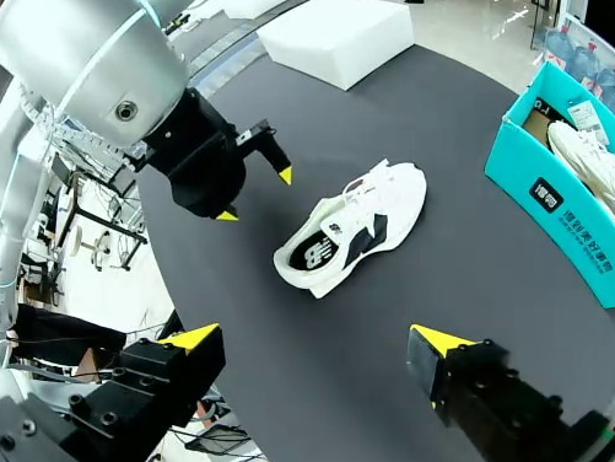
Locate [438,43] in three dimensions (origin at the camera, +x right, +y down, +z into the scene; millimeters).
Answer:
(388, -570, 549)

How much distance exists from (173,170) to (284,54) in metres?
0.66

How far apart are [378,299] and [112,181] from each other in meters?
2.09

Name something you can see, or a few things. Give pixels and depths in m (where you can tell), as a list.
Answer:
- teal shoebox (587, 223)
- shoe (355, 241): 0.383 m

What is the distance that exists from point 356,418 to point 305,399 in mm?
96

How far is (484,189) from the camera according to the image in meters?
0.39

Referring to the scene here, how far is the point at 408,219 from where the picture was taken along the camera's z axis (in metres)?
0.40

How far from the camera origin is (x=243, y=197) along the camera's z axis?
0.58 meters

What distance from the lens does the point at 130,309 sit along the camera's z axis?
5.639ft

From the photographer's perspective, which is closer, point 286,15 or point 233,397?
point 233,397

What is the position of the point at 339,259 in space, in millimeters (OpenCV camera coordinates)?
(47, 42, 373)

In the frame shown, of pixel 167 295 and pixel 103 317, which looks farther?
pixel 103 317

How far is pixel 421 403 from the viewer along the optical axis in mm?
315

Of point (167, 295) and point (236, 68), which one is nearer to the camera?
point (236, 68)

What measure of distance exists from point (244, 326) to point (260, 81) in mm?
732

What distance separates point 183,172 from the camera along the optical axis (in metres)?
0.21

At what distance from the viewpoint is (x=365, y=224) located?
1.274ft

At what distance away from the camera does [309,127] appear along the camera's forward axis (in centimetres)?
58.4
